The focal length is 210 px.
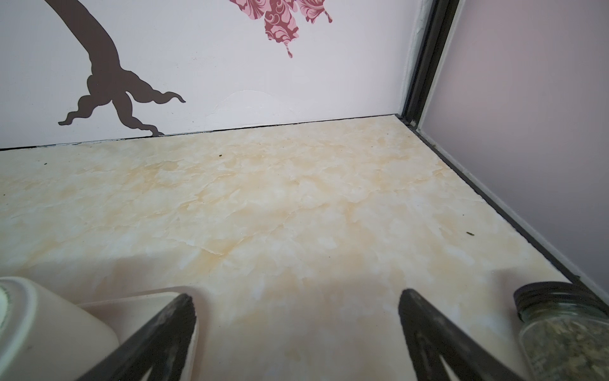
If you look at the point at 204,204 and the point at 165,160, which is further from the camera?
the point at 165,160

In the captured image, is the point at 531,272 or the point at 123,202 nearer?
the point at 531,272

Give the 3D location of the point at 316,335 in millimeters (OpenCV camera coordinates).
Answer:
(16, 114, 167)

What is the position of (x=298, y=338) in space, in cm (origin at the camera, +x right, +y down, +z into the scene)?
(0.3, 11.5, 16.6)

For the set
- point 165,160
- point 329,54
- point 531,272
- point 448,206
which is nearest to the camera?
point 531,272

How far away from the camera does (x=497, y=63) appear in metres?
0.299

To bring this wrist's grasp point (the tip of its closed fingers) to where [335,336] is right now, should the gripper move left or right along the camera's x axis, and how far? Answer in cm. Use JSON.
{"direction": "right", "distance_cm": 3.2}

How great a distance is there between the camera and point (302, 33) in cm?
40.0

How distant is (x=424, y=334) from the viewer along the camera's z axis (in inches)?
3.09

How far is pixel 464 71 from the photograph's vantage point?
0.351 meters

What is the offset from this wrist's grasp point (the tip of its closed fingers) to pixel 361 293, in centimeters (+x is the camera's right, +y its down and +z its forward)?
(6.0, 4.3, 9.4)

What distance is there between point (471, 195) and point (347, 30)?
1.099 feet

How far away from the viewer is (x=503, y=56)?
11.44 inches

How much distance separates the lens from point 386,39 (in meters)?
0.414

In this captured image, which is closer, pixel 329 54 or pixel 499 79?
pixel 499 79

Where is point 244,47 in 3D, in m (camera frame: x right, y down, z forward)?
(-0.096, -0.235, 0.401)

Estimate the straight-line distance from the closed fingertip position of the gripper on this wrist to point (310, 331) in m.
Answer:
0.098

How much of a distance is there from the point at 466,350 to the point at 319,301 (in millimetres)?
138

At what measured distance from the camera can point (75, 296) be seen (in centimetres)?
19.7

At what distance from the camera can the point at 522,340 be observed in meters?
0.155

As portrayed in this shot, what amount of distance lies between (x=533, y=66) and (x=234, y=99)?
1.495ft

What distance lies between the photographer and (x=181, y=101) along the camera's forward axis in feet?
1.435

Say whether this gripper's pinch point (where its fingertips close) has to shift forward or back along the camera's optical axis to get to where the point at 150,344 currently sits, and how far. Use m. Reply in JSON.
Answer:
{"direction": "back", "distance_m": 0.027}

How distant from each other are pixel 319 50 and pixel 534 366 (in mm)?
460

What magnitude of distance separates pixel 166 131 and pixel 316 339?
46.8cm

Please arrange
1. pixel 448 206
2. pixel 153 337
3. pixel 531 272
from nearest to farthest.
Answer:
pixel 153 337 < pixel 531 272 < pixel 448 206

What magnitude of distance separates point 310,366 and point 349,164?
239 mm
